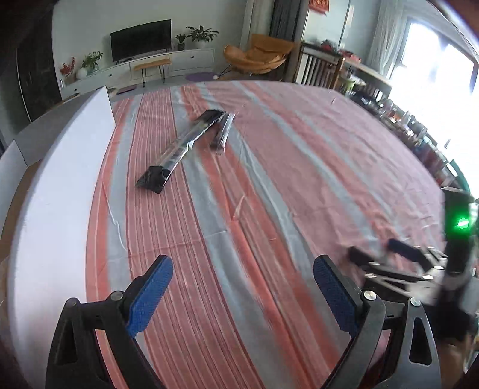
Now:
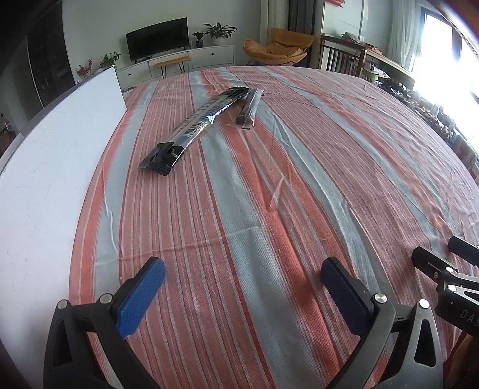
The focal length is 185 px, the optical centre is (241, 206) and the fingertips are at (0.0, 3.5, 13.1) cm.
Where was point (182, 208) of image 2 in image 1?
[172, 218]
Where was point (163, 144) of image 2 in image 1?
[154, 167]
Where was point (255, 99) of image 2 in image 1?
[227, 125]
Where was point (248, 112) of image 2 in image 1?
[220, 139]
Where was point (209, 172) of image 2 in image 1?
[190, 190]
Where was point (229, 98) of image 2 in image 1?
[206, 123]
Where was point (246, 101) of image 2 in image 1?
[220, 127]
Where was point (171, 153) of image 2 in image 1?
[161, 175]
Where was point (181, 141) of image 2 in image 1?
[168, 164]
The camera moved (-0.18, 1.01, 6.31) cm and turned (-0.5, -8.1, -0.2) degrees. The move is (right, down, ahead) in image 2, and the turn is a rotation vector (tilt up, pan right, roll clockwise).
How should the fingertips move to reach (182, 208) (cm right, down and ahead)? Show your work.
In image 1: (172, 218)
Lens distortion: too large to triangulate
Estimated depth ≈ 13.8 cm
Right of the camera ≈ -4.6 cm
Down from the camera ≈ 0.2 cm
Offset = (right, down, depth) - fingertips = (-4.6, 0.2, 13.8) - (0.0, 3.5, 13.1) = (-4.6, -3.3, 0.7) cm
Between the fingers? no
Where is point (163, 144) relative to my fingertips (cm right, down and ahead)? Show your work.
In image 1: (154, 167)
Lens distortion: too large to triangulate
Estimated depth ≈ 17.0 cm
Right of the camera ≈ -8.0 cm
Down from the camera ≈ -6.3 cm
Offset = (right, down, depth) - fingertips = (-8.0, -6.3, 17.0) - (0.0, 3.5, 13.1) = (-8.0, -9.8, 3.9) cm
Between the fingers? no
